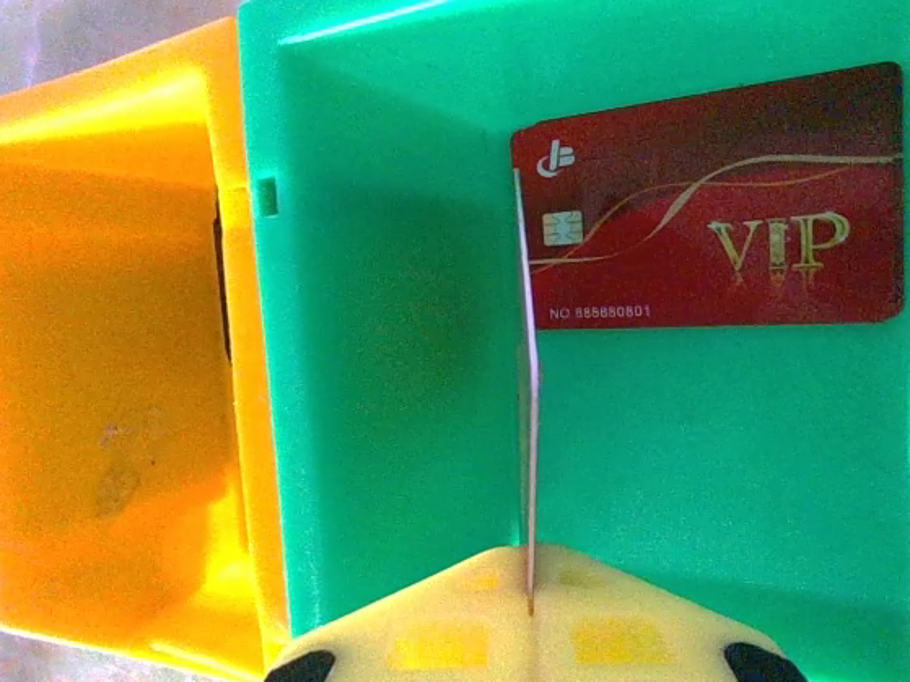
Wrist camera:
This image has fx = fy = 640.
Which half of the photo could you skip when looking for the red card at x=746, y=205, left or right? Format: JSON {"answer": "left"}
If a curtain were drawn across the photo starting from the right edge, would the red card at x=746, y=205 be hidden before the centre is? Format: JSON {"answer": "yes"}
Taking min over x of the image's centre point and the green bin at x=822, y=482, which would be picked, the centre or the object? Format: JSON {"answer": "the centre"}
